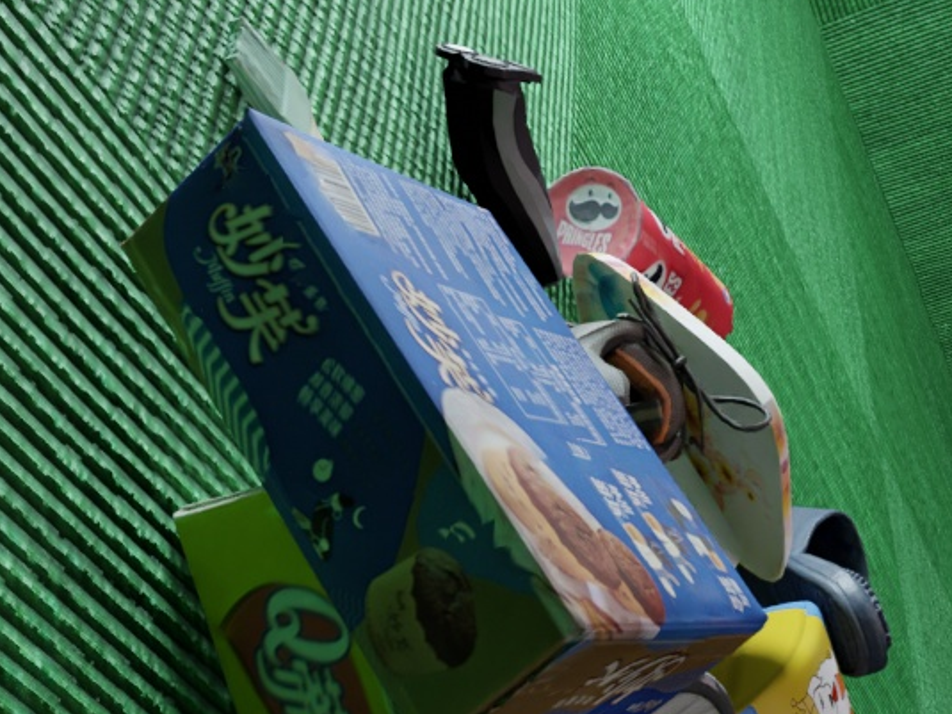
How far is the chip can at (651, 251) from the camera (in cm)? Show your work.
Edge pixels: (553, 214), (732, 299)
True size across the line of sight ≈ 13.6 cm
Size in the image = sqrt((732 - 553)^2 + (299 - 214)^2) = 198 px
Focal length ≈ 1630 px
Depth = focal length * true size / size in the image = 1630 * 13.6 / 198 = 112.0 cm
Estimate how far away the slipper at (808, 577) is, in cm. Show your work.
Edge pixels: (741, 567), (863, 676)
True size across the line of sight ≈ 11.7 cm
Size in the image = sqrt((863 - 741)^2 + (676 - 567)^2) = 164 px
Depth = focal length * true size / size in the image = 1630 * 11.7 / 164 = 116.3 cm
